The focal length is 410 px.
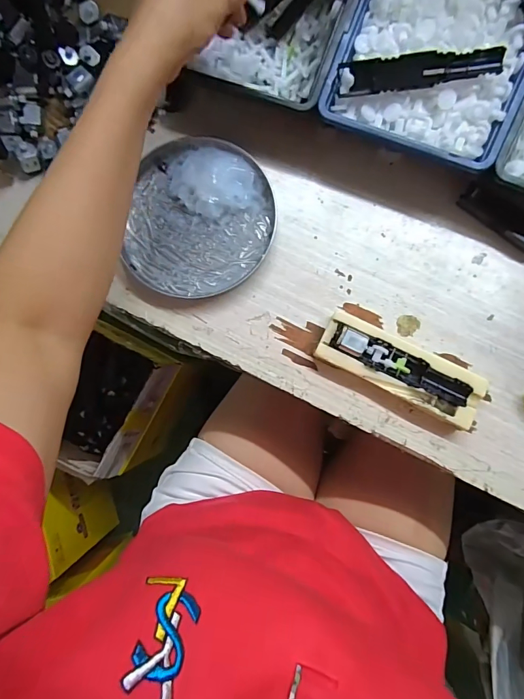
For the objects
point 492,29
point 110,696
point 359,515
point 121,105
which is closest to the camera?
point 110,696

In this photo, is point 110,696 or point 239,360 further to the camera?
point 239,360

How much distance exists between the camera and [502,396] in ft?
1.163

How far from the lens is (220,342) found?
0.373m

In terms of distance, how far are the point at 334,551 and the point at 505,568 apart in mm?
432

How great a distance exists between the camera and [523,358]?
356 mm

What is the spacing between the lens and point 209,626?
0.209 metres

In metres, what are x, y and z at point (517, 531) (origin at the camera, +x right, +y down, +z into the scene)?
(0.386, 0.275, 0.619)

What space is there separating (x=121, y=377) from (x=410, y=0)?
696 mm

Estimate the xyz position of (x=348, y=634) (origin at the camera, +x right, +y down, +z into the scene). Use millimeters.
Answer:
(54, 178, 256)

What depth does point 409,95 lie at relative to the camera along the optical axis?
0.321 metres

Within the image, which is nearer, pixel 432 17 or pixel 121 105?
pixel 121 105

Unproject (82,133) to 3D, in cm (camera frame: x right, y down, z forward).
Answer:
(-11.1, -13.3, 25.3)

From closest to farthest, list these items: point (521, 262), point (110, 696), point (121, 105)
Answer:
point (110, 696) < point (121, 105) < point (521, 262)

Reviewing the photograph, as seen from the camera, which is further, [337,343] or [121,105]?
[337,343]

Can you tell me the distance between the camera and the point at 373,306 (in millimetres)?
367

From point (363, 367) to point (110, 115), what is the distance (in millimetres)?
256

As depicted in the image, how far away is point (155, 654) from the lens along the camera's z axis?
0.182m

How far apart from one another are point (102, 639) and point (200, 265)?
289mm

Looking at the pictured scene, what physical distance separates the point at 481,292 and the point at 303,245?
6.44 inches

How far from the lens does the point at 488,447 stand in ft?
1.156

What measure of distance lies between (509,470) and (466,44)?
0.341 m

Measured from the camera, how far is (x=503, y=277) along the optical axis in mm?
363
